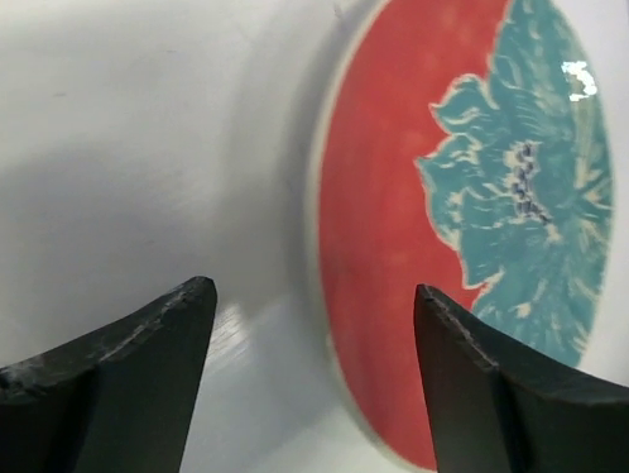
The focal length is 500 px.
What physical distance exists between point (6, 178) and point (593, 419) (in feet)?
0.428

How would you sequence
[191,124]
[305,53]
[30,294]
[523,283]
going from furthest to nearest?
[523,283] → [305,53] → [191,124] → [30,294]

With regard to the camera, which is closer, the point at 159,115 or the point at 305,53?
the point at 159,115

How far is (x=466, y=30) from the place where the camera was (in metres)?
0.199

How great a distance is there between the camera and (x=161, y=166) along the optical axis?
0.475 feet

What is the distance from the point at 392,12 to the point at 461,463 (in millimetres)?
140

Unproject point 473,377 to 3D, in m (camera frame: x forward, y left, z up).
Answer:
(0.089, -0.029, -0.026)

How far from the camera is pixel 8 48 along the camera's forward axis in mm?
121

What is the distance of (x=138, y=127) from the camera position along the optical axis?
0.140 meters

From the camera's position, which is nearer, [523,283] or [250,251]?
[250,251]

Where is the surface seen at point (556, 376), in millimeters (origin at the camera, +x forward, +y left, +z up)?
(78, -39, -22)

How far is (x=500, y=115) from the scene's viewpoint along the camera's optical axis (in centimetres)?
22.5

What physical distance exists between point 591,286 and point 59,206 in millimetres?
268

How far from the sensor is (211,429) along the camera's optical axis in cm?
15.9

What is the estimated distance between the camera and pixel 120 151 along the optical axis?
0.138 m

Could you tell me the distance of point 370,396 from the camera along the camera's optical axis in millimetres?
170

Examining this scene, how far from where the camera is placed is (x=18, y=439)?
0.192 ft

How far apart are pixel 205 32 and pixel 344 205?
68 mm

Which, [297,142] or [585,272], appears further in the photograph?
[585,272]

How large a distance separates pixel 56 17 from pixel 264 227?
3.23 inches

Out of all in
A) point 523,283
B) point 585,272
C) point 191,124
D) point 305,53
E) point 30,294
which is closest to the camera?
point 30,294

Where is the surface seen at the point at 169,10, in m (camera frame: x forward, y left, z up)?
(0.143, 0.042, 0.065)

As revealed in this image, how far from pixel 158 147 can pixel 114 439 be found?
85mm
